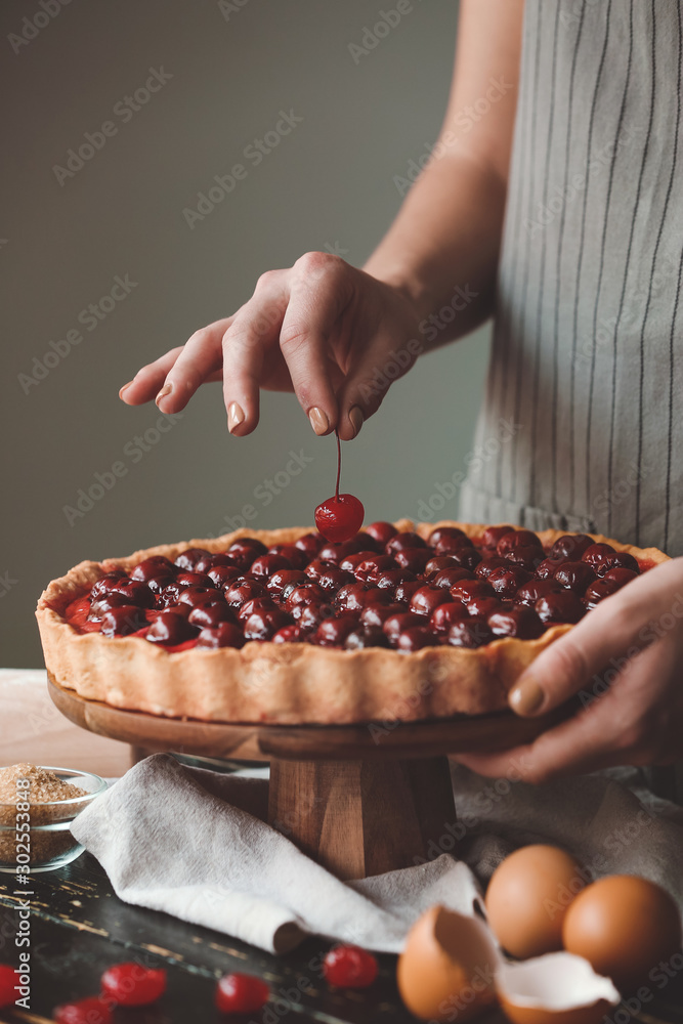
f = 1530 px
Input: narrower than 43 mm, the maraschino cherry @ 339,512? True or false?
Output: true
Input: So how far is the maraschino cherry @ 339,512 from the wooden cake stand @ 335,776?
Output: 153 mm
Input: Which lies at a shorter distance from the camera: the cherry @ 133,984 or the wooden cake stand @ 335,776?
Output: the cherry
Input: how long is the pie crust @ 287,668 actually, not in the image
Output: 251 mm
Input: Which is nearer to us in this shot, the pie crust @ 287,668 or the maraschino cherry @ 339,512?
Output: the pie crust
Input: The cherry pie @ 324,623 is how far from the camera?
Output: 645 mm
Input: Size comparison between the maraschino cherry @ 339,512 and the cherry pie @ 324,623, please. Which is bigger?
Output: the cherry pie
